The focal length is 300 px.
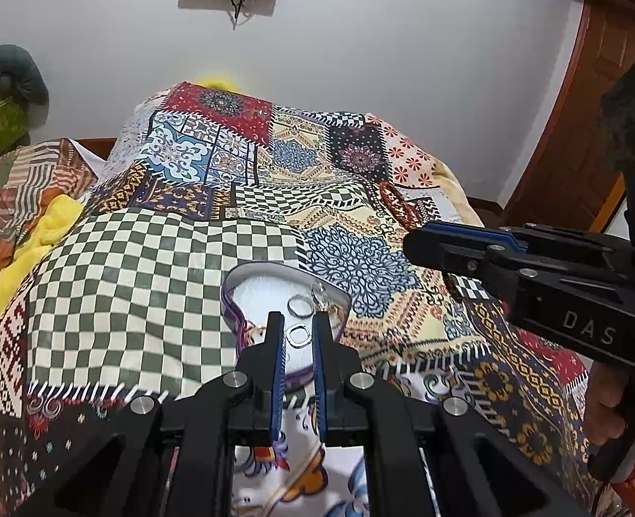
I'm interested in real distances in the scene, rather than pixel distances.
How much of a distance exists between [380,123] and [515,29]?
4.720 feet

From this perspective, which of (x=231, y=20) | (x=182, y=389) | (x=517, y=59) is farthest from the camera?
(x=517, y=59)

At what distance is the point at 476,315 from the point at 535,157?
2.032 m

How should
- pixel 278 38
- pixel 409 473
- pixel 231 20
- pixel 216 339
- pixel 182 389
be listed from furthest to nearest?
pixel 278 38, pixel 231 20, pixel 216 339, pixel 182 389, pixel 409 473

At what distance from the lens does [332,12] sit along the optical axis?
100.1 cm

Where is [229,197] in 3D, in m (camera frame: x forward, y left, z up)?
(0.400, 0.122, 0.084)

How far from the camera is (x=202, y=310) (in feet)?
0.754

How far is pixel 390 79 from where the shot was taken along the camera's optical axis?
1285mm

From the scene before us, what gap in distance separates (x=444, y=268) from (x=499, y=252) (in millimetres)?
29

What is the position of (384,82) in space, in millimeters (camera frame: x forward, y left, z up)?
(1293, -345, 864)

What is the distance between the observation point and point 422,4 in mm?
1001

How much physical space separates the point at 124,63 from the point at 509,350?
1.577 meters

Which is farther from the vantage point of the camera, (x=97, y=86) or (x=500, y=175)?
(x=500, y=175)

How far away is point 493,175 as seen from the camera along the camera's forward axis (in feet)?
6.094

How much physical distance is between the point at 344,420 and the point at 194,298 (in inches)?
7.69

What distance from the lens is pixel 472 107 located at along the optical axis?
145.4 centimetres

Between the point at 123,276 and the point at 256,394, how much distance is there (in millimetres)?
196

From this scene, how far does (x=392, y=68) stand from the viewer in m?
1.243

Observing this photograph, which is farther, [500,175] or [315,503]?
[500,175]

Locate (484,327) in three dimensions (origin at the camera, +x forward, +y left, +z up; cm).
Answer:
(29.3, -18.6, -7.7)

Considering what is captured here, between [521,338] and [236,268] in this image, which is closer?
[236,268]

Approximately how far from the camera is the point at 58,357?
0.158 metres

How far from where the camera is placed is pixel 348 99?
133.4 cm
